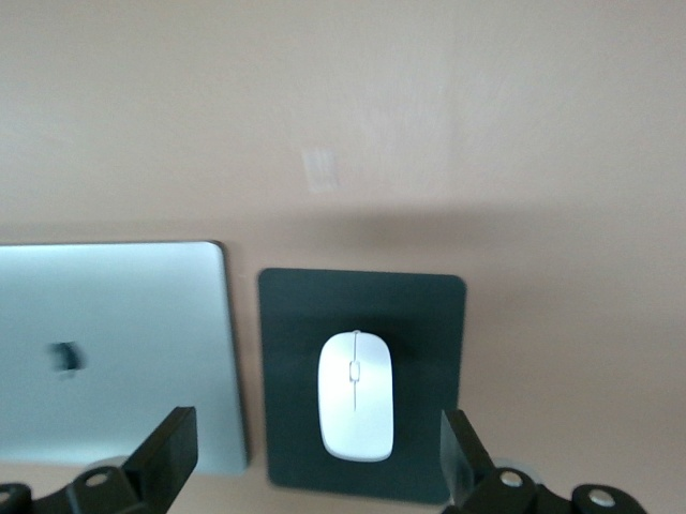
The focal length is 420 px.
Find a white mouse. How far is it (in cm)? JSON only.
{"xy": [356, 374], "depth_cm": 31.3}
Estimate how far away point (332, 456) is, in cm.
36.0
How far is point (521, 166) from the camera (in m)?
0.28
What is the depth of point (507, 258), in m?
0.30
